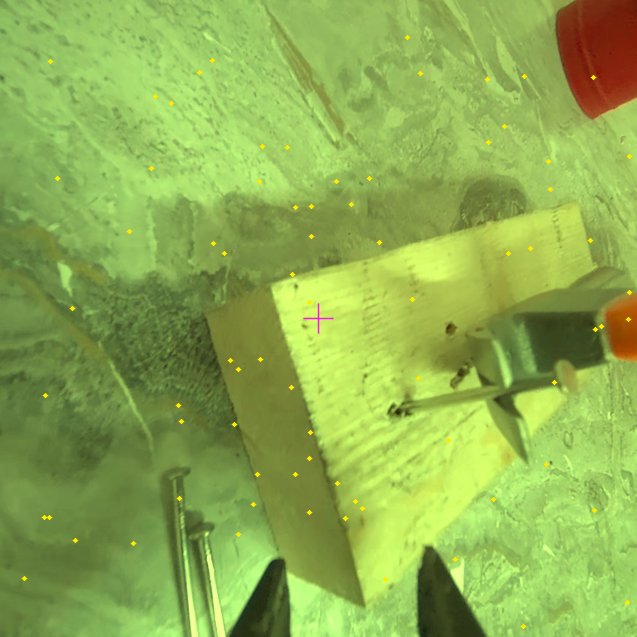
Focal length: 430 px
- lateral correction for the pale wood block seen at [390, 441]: 1 centimetre right
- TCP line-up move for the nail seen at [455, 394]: 3 centimetres right, 2 centimetres up
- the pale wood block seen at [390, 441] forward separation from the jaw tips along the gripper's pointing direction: 3 centimetres
